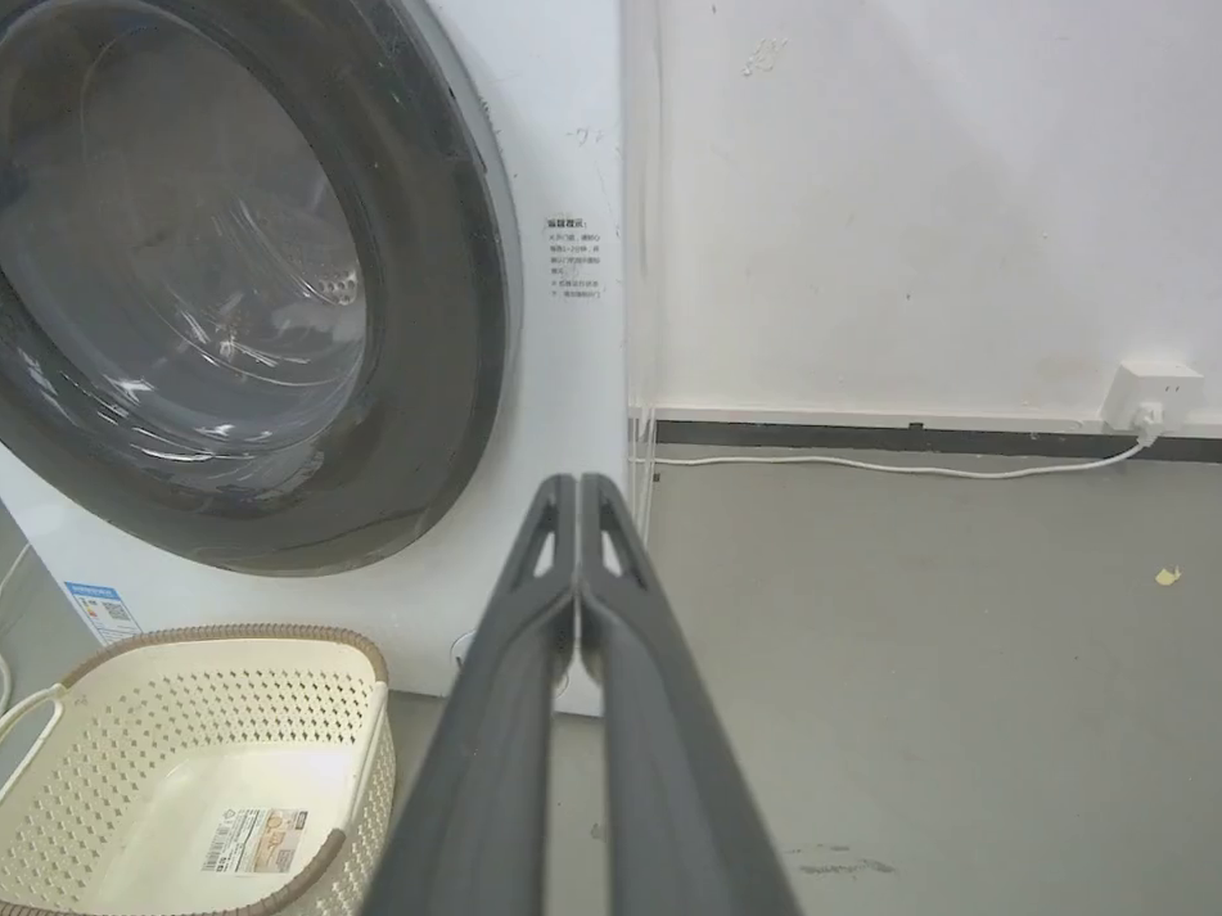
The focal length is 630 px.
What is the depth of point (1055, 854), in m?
0.497
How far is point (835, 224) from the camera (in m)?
0.816
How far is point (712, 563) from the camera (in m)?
0.813
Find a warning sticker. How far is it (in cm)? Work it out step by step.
Location: (253, 839)
Opposite edges: (254, 810), (254, 872)
Size in the image = 872 − 810 = 62 px
Physical size ≈ 5.1 cm
Depth = focal length × physical size ÷ size in the image = 630 × 5.1 ÷ 62 = 51.8 cm
